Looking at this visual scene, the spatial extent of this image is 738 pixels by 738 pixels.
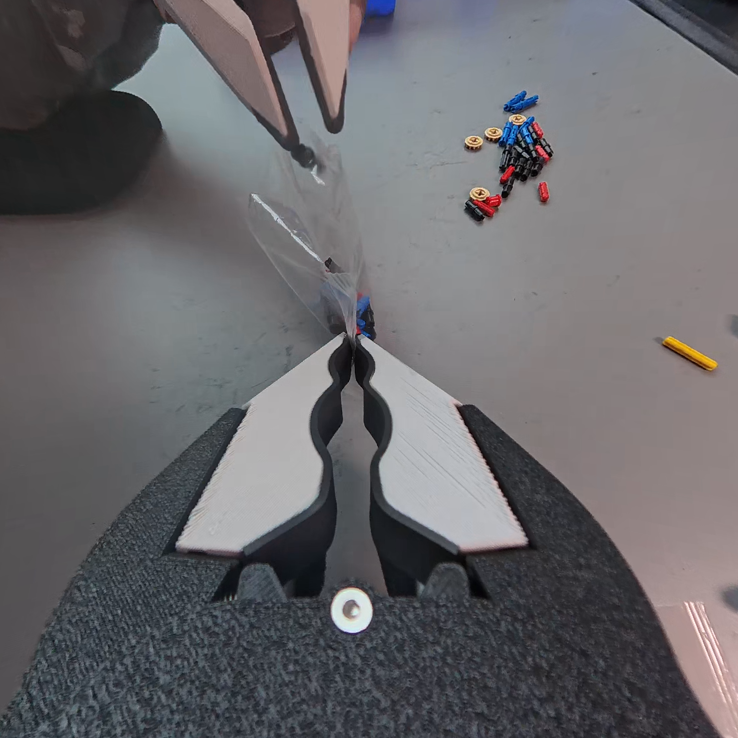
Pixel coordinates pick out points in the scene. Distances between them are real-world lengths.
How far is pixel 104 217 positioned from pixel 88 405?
5.88 inches

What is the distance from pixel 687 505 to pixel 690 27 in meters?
0.435

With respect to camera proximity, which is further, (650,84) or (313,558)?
(650,84)

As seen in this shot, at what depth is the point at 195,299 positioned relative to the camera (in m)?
0.217

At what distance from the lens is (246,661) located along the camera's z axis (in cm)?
4.5

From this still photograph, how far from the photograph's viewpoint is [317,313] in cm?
16.1

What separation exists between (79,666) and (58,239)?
0.295 m

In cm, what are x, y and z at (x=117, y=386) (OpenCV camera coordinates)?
(-13.5, 0.9, 19.1)

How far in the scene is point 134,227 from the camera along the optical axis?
0.818ft

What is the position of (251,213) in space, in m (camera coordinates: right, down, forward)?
(-0.059, -0.077, 0.182)

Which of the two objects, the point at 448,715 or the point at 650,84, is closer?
the point at 448,715

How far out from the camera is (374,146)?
0.926 feet

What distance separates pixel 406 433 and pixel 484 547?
3.1 cm

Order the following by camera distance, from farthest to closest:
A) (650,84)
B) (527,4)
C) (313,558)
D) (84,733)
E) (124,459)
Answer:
1. (527,4)
2. (650,84)
3. (124,459)
4. (313,558)
5. (84,733)

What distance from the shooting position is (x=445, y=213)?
9.64 inches

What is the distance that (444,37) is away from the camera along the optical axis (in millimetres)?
356

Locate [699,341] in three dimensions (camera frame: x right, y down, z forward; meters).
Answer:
(0.168, -0.014, 0.193)

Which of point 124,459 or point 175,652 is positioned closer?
point 175,652

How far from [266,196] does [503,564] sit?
0.572 ft

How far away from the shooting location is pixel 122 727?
0.130 feet

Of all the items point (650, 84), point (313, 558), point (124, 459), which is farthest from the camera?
point (650, 84)

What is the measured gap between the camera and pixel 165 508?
6.8cm

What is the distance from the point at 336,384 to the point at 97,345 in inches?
7.00
